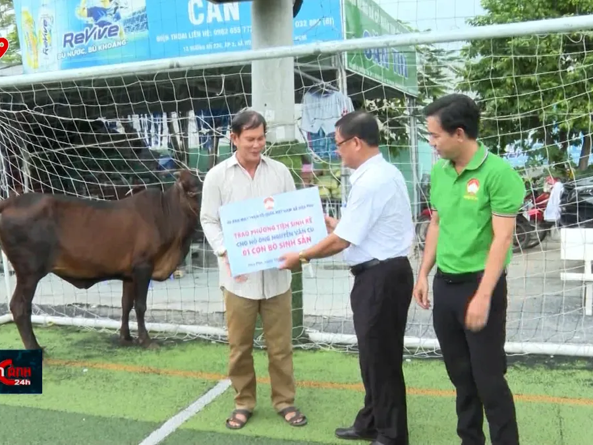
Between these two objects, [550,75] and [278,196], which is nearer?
[278,196]

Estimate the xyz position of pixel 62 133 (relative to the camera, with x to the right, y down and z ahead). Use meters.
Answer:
(-2.78, -1.06, 7.32)

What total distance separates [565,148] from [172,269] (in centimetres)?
473

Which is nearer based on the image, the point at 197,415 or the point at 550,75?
the point at 197,415

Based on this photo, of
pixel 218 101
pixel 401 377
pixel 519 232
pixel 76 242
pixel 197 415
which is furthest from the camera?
pixel 218 101

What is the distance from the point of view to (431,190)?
2891mm

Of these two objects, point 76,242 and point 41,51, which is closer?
point 76,242

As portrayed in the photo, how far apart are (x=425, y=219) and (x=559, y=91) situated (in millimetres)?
4534

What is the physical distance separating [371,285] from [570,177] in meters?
4.65

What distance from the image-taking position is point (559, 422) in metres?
3.55

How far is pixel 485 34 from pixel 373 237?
184 centimetres

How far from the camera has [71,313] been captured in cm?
659

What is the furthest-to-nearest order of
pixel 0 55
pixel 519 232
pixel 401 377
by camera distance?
pixel 0 55
pixel 519 232
pixel 401 377

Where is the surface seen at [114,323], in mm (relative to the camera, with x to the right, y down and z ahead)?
(-1723, 957, 5864)

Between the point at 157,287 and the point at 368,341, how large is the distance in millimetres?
5231

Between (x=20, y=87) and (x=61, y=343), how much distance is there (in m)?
3.22

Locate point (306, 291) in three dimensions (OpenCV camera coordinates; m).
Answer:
(0.11, 0.72, 6.61)

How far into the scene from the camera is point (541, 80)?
9435 millimetres

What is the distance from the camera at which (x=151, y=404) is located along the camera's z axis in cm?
395

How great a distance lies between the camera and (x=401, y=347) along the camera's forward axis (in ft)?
10.1

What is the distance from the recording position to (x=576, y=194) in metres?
6.89

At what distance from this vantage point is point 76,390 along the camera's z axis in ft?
13.9

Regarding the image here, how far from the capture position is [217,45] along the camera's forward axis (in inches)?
349
